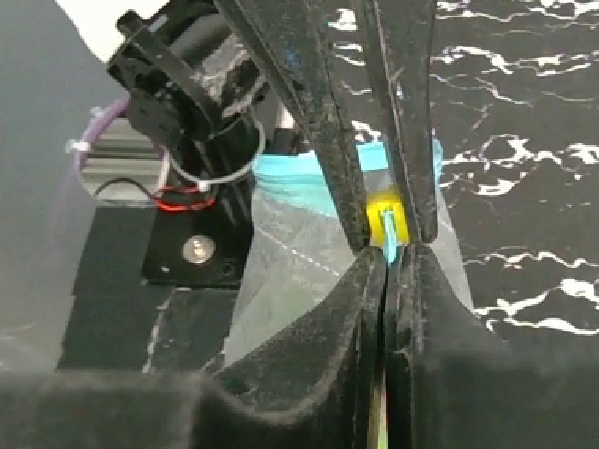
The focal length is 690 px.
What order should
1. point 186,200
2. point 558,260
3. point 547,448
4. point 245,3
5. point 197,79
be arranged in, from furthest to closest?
1. point 186,200
2. point 558,260
3. point 197,79
4. point 245,3
5. point 547,448

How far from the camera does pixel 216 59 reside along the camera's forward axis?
37.8 cm

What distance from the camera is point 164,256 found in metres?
0.463

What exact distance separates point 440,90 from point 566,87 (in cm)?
9.7

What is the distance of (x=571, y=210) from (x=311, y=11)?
36.7cm

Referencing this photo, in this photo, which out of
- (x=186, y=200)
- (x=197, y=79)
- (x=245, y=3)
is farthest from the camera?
(x=186, y=200)

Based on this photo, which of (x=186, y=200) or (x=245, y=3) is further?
(x=186, y=200)

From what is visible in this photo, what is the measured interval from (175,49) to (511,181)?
236 mm

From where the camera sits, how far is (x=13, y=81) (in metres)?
0.564

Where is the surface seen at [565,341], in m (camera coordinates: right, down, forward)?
(0.161, 0.072, 0.399)

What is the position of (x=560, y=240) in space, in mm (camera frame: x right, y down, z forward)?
(171, 11, 430)

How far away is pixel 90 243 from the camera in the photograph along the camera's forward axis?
18.98 inches

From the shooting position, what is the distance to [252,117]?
17.84 inches

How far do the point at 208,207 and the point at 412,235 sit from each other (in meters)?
0.340

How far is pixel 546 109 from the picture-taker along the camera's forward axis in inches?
18.95

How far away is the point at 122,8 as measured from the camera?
0.366 metres

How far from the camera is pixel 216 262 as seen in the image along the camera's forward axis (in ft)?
1.493

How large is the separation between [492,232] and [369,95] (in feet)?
0.479

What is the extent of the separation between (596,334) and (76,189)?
36.1cm

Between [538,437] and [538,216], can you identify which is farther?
[538,216]

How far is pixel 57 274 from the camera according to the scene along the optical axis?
475mm

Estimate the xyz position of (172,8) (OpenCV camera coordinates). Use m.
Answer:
(-0.065, -0.114, 0.370)
